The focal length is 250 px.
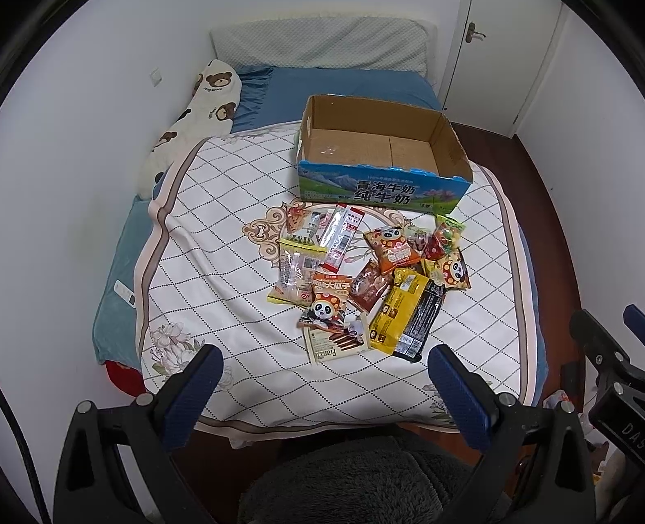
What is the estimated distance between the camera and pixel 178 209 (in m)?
0.444

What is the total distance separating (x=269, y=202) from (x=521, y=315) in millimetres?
552

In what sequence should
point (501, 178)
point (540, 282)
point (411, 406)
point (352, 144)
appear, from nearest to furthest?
point (411, 406), point (352, 144), point (540, 282), point (501, 178)

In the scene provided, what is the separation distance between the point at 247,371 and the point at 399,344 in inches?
9.65

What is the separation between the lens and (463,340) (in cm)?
38.3

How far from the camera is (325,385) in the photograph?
1.121 ft

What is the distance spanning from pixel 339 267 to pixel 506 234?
1.281ft

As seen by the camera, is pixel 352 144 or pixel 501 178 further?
pixel 501 178

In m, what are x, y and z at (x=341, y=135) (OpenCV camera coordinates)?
(0.041, -0.284, 0.511)

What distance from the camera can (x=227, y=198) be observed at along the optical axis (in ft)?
1.511

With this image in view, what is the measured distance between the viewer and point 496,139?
5.386 ft

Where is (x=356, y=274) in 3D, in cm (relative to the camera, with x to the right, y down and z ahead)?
(5.7, 2.2, 42.1)

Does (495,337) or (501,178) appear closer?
(495,337)

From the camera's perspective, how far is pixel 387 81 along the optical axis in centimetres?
120.1

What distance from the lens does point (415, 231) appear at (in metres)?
0.439

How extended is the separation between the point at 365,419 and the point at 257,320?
23.4 cm

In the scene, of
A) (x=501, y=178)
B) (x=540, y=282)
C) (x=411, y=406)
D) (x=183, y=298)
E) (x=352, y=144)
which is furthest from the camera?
(x=501, y=178)

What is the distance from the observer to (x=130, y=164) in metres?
0.819

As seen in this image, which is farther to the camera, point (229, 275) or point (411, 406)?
point (229, 275)

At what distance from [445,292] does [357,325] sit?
17.0cm

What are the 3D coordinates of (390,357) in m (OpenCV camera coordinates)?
(0.109, 0.151, 0.370)

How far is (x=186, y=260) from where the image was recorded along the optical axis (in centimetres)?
41.4

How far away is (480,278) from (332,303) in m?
0.297
